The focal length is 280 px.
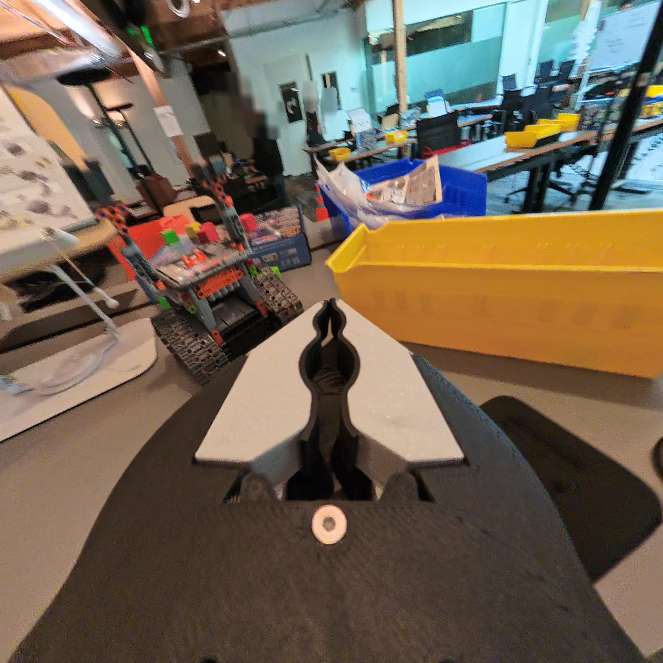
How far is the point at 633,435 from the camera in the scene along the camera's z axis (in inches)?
7.77

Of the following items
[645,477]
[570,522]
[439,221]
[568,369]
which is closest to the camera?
[570,522]

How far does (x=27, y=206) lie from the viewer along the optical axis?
1.000 ft

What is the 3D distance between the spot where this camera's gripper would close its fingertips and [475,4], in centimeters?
789.0

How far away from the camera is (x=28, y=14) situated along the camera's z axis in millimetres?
3599

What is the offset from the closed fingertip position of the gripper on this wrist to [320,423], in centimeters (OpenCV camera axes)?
(-0.9, 9.1, 7.5)

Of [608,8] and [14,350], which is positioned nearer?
[14,350]

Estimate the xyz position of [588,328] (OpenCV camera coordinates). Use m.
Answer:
(0.199, -0.003, 0.215)

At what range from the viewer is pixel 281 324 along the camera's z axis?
0.368 m

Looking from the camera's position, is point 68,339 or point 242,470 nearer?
point 242,470

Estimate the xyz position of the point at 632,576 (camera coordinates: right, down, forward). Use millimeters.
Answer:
(158, 129, 146)

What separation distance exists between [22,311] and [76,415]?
2183mm

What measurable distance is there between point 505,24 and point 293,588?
7960mm

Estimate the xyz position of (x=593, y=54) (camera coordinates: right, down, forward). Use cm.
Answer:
(392.6, -415.9, 417.5)

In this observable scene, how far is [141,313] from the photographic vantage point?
516mm

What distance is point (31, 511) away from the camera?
245mm

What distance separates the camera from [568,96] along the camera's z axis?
454.5 cm

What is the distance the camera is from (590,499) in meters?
0.156

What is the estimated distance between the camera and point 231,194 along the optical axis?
2506 millimetres

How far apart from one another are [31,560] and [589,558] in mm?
371

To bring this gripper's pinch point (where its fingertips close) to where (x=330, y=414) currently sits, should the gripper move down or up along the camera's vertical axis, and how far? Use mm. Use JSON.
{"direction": "down", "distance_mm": 85}

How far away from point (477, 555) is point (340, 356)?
0.070 metres

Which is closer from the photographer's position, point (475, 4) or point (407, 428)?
point (407, 428)

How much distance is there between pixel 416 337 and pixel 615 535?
0.633 feet

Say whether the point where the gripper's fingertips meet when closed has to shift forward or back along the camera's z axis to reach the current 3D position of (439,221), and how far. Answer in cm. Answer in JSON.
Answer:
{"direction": "forward", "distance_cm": 15.1}

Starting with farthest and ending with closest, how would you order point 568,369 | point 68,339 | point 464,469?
point 68,339 → point 568,369 → point 464,469

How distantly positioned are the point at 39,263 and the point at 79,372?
15.4cm
